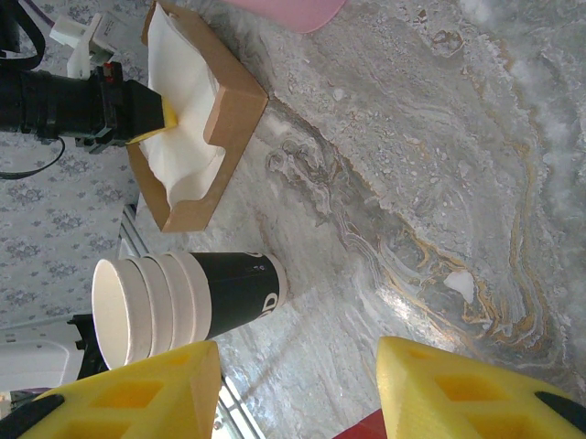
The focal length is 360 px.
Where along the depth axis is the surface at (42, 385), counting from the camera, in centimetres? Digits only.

40.5

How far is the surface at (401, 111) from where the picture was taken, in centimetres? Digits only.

26.1

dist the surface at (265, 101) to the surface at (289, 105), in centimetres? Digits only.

3.4

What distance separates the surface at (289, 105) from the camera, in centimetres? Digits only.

34.8

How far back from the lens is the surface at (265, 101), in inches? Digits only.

14.5

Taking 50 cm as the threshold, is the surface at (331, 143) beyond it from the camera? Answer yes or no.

no

